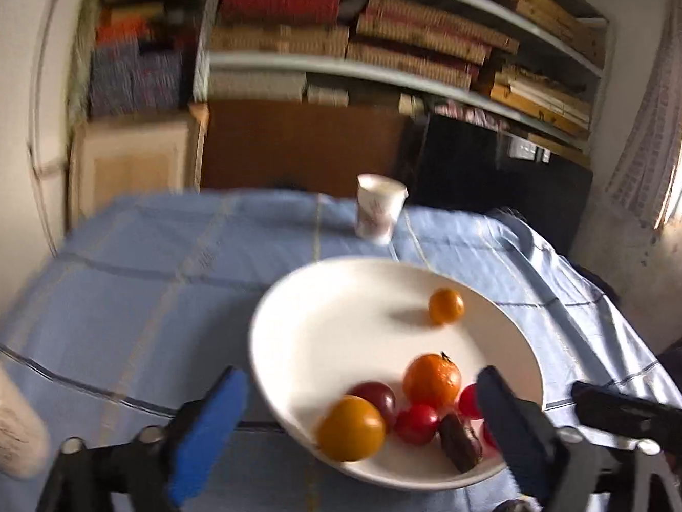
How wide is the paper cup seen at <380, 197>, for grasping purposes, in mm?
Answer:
63 mm.
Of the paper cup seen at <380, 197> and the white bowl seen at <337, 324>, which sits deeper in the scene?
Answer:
The paper cup.
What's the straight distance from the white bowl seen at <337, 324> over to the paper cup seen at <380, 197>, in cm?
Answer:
20.7 cm.
